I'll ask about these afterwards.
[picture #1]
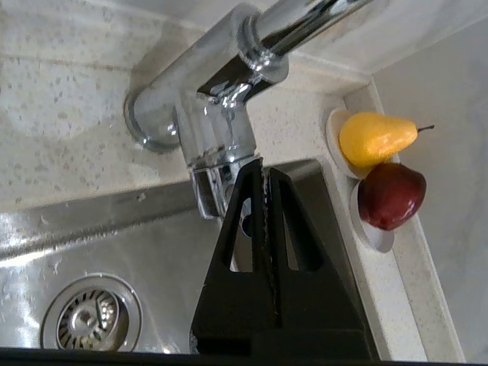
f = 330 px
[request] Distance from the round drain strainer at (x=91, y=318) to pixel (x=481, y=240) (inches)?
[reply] Approximately 19.9 inches
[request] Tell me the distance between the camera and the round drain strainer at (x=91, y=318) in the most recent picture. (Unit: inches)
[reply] Approximately 14.6 inches
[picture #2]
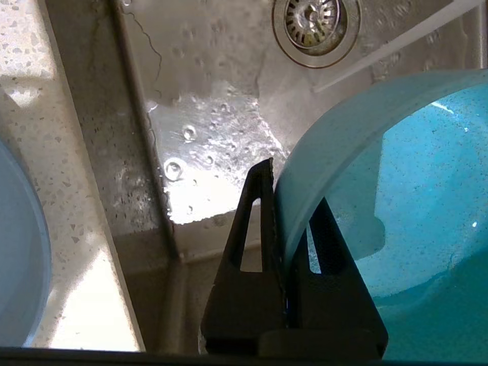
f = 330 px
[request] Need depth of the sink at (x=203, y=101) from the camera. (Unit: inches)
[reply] Approximately 16.0 inches
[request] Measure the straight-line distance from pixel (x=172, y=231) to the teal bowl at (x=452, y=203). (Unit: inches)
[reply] Approximately 13.2 inches
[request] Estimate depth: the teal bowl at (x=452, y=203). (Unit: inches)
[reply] Approximately 5.5 inches
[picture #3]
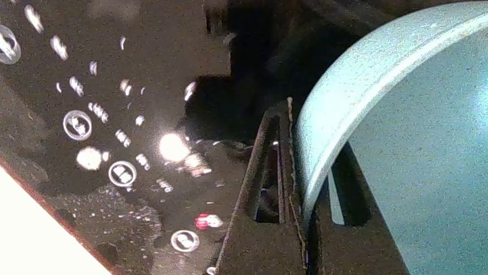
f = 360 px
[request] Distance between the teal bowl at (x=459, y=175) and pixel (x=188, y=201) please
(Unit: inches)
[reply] Approximately 5.0 inches
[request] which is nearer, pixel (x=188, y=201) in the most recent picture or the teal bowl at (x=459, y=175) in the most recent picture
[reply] The teal bowl at (x=459, y=175) in the most recent picture
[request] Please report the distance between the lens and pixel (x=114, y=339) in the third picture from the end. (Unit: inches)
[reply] Approximately 15.1 inches
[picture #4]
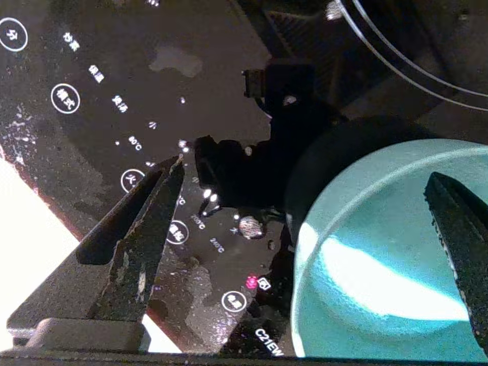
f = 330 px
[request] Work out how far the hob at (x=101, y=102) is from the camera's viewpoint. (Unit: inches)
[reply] Approximately 6.1 inches
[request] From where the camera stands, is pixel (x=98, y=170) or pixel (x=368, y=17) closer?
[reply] Pixel (x=368, y=17)
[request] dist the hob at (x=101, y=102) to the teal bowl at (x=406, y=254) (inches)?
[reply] Approximately 6.2 inches
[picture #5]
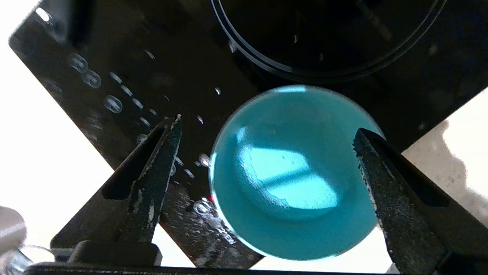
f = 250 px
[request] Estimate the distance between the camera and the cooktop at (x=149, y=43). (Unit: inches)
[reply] Approximately 8.7 inches
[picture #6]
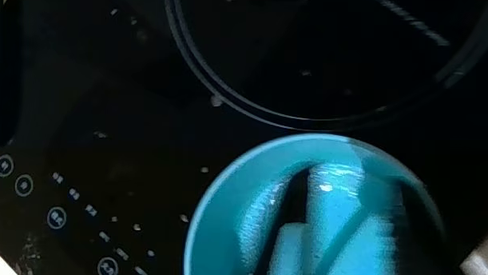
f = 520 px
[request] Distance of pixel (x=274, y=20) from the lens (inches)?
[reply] Approximately 11.2 inches
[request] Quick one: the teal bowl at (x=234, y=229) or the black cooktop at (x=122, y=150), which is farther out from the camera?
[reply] The black cooktop
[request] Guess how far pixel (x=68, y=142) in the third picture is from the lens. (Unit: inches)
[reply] Approximately 7.1 inches
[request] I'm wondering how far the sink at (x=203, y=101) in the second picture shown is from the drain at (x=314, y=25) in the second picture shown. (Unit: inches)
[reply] Approximately 6.7 inches
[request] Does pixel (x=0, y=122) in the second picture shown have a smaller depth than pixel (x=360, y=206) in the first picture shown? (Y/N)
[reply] Y
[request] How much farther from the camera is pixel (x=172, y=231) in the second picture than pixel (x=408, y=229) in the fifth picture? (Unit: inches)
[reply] 13.4 inches
